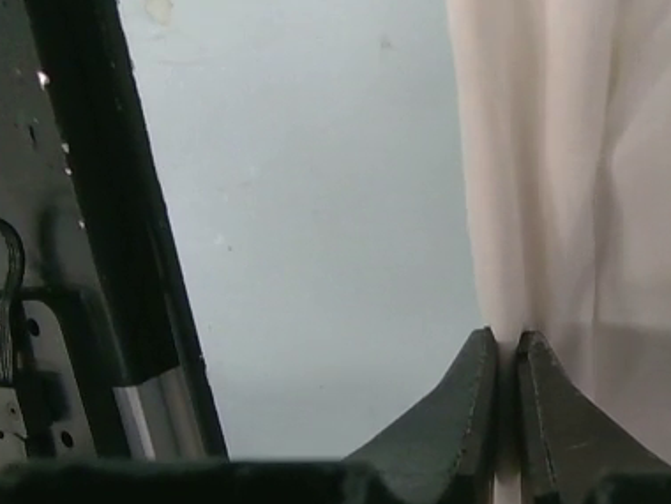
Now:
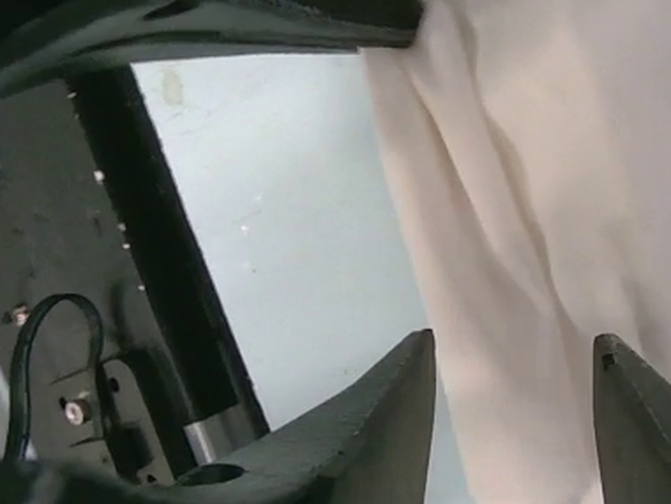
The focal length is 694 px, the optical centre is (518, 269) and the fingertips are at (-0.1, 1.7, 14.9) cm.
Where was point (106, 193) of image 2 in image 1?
[49, 101]
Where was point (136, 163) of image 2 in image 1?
[92, 68]
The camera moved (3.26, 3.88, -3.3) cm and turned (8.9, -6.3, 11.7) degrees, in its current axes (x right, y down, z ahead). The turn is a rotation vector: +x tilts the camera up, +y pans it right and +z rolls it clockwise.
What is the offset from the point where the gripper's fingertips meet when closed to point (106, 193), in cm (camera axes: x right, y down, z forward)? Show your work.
Match in image 1: (49, 101)
Lens distortion: small
Without the rotation = (49, 101) rotated by (-8.9, 6.3, -11.7) degrees = (147, 301)
Parallax in y = 301 - 193 = 108 px
Pixels from centre = 301 - 269 = 32 px
Depth = (focal length · move down - pixels from centre · move ahead) / parallax = (694 · 3.88 - 32 · (-3.3)) / 108 = (2692.72 - (-105.6)) / 108 = 2798.32 / 108 = 25.9 cm
Right of the camera ≈ -15.6 cm
Down from the camera ≈ -2.9 cm
Offset = (right, down, depth) - fingertips = (-15.6, -2.9, 25.9) - (-0.1, 1.7, 14.9) = (-15.5, -4.6, 11.0) cm
Would closing now pinch that exact spot? no
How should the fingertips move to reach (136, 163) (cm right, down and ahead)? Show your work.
Match in image 1: (92, 68)
Lens distortion: small
Without the rotation = (92, 68) rotated by (-8.9, 6.3, -11.7) degrees = (180, 263)
Parallax in y = 263 - 163 = 100 px
Pixels from centre = 263 - 269 = -6 px
Depth = (focal length · move down - pixels from centre · move ahead) / parallax = (694 · 3.88 - (-6) · (-3.3)) / 100 = (2692.72 - 19.8) / 100 = 2672.92 / 100 = 26.7 cm
Right of the camera ≈ -14.9 cm
Down from the camera ≈ -4.1 cm
Offset = (right, down, depth) - fingertips = (-14.9, -4.1, 26.7) - (-0.1, 1.7, 14.9) = (-14.8, -5.8, 11.8) cm
Would closing now pinch that exact spot? no
